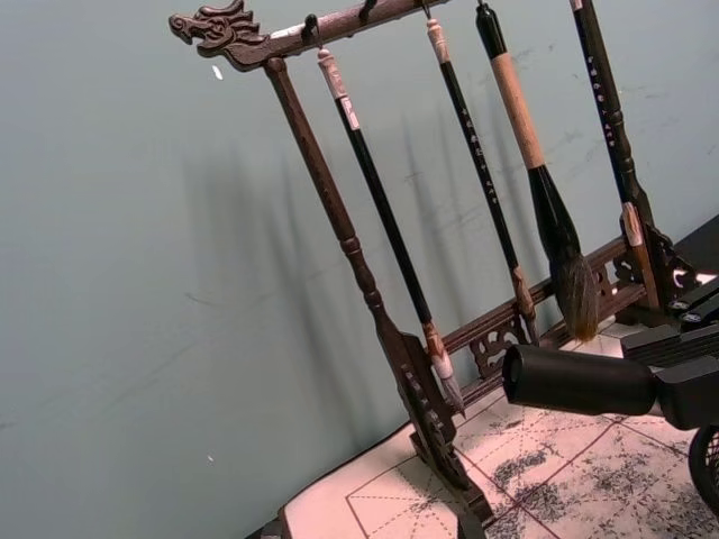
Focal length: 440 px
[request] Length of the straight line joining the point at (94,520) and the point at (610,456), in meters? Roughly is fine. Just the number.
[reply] 0.38
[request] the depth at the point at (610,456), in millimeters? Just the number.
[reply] 273
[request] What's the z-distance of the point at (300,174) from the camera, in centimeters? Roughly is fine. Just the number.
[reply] 37
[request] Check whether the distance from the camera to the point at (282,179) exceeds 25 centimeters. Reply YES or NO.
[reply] YES
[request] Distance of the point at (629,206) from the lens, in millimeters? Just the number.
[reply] 328
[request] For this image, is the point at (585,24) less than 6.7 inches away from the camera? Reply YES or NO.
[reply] NO
